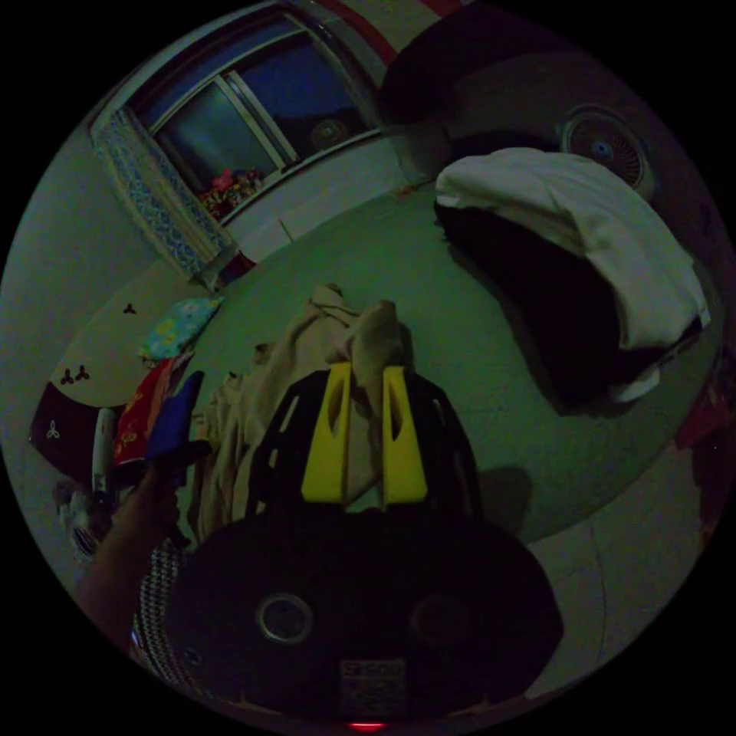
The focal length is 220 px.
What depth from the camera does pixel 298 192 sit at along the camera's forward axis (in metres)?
1.311

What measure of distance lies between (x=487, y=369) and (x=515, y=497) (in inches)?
5.41

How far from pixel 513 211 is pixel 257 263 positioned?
2089 mm

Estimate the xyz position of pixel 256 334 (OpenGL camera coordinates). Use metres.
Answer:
(-0.331, 0.119, -0.584)

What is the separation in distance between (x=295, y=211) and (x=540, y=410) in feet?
6.615

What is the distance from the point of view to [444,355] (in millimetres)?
251

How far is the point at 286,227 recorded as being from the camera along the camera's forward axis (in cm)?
150.9

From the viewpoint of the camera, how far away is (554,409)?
16.6 cm

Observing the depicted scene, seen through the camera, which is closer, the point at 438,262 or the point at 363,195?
the point at 438,262

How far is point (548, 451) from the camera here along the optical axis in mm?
157

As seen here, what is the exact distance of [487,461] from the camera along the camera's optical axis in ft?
0.574

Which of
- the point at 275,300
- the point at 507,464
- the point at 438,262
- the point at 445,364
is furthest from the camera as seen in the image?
the point at 275,300

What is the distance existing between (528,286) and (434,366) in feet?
0.446

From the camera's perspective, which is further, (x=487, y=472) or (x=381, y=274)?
(x=381, y=274)

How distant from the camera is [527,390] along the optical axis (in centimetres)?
18.8

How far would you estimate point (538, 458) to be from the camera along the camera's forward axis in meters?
0.159

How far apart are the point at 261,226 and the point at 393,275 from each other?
179.0cm

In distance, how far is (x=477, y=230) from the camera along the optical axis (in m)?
0.220

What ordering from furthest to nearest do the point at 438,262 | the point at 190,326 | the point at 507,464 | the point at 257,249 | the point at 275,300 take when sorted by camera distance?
the point at 257,249
the point at 190,326
the point at 275,300
the point at 438,262
the point at 507,464

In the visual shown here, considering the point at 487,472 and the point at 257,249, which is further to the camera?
the point at 257,249

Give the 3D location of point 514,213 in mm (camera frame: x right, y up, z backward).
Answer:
(140, 155, -145)

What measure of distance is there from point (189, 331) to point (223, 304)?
0.324 metres

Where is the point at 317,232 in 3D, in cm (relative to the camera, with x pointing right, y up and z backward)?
(-34.0, 95.0, -124.5)
